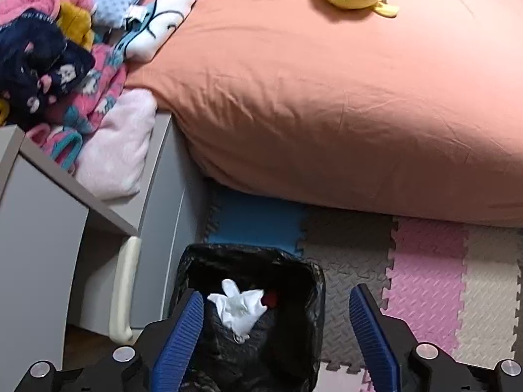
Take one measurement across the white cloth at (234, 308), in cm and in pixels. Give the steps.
Physical span ≈ 13.5 cm
Edge pixels: (221, 324), (253, 289)
Span in the image = √((253 − 221)² + (324 − 289)²) = 47 px
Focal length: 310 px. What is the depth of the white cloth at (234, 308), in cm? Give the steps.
Depth = focal length × physical span ÷ span in the image = 310 × 13.5 ÷ 47 = 89.0 cm
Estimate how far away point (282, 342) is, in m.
0.761
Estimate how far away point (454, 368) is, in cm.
6.6
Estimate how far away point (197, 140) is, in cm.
66.8
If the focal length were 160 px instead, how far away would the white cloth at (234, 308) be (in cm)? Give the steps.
Depth = focal length × physical span ÷ span in the image = 160 × 13.5 ÷ 47 = 46.0 cm
